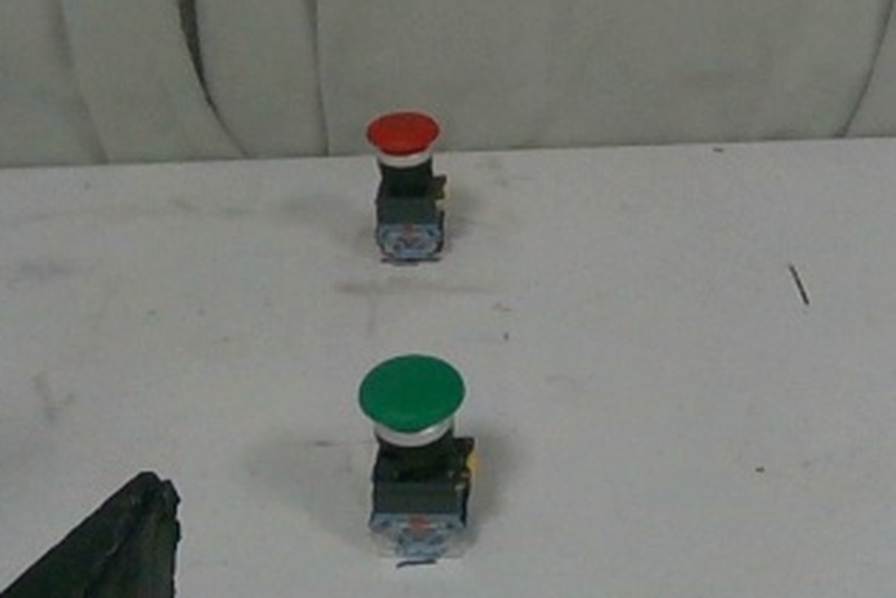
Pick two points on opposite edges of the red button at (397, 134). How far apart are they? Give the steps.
Real size ≈ 3.7 cm
Opposite edges: (366, 134), (436, 134)
Apparent size = 436 - 366 = 70 px
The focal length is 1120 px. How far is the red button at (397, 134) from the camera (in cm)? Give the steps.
Distance = focal length * real size / apparent size = 1120 * 3.7 / 70 = 59.2 cm
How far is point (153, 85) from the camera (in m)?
0.679
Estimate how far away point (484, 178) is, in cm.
69.4
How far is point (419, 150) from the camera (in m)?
0.578
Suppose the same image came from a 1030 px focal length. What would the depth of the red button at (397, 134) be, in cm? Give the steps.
Distance = focal length * real size / apparent size = 1030 * 3.7 / 70 = 54.4 cm
